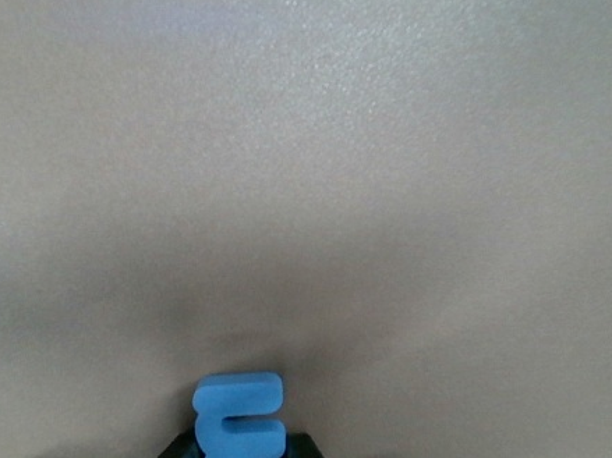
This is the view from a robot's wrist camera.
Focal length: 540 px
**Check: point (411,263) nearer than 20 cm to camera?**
Yes.

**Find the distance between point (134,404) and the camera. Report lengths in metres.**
About 0.146 m.

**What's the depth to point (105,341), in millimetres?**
About 143 mm.

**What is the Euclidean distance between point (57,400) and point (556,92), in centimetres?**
About 15.6 cm.

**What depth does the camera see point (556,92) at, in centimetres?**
About 14.1 cm.

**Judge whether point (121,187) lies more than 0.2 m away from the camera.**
No.

